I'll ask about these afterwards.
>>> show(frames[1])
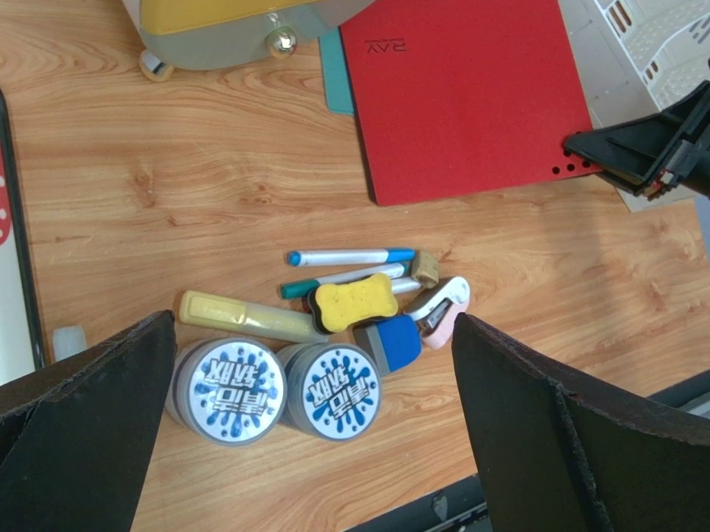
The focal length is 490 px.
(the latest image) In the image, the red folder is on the right.
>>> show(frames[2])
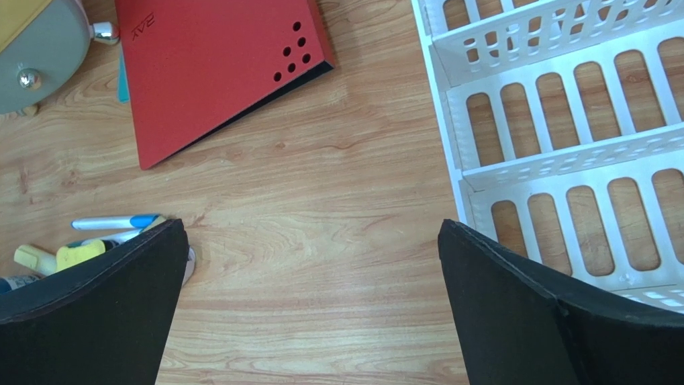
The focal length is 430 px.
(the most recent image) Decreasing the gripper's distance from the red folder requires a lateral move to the left.
